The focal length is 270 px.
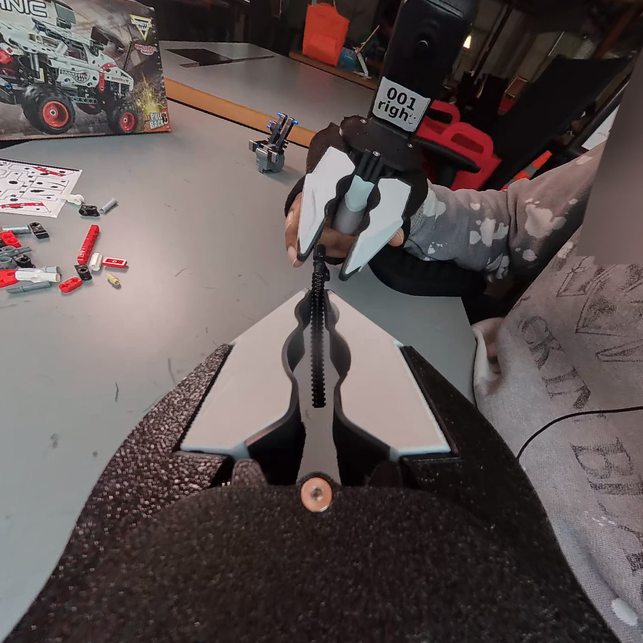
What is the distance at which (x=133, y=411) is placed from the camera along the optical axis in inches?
6.70

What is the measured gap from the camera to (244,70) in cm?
82.0

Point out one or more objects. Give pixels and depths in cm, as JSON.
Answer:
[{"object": "grey table", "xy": [174, 313], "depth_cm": 22.7}, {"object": "black ribbed rod", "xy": [317, 348], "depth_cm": 14.0}, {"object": "sticker sheet", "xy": [31, 188], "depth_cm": 28.0}, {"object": "small black connector", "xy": [319, 252], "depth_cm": 15.2}]

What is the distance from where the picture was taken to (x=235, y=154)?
475 mm

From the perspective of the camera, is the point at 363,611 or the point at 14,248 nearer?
the point at 363,611

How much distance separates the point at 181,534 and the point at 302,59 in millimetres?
2859

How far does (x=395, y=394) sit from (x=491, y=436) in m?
0.03

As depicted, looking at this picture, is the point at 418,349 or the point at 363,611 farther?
the point at 418,349

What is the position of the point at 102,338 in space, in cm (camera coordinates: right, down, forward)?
(-15.9, 1.2, 19.6)

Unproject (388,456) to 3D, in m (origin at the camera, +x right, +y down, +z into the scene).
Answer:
(0.016, 0.032, 0.064)

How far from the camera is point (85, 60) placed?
331mm

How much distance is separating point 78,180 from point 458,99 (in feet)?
17.50

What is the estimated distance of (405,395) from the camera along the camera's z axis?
0.08 metres

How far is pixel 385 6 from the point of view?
373.2 centimetres

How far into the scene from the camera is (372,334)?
102 mm

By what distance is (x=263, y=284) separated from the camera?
0.912 feet

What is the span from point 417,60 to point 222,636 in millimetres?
270
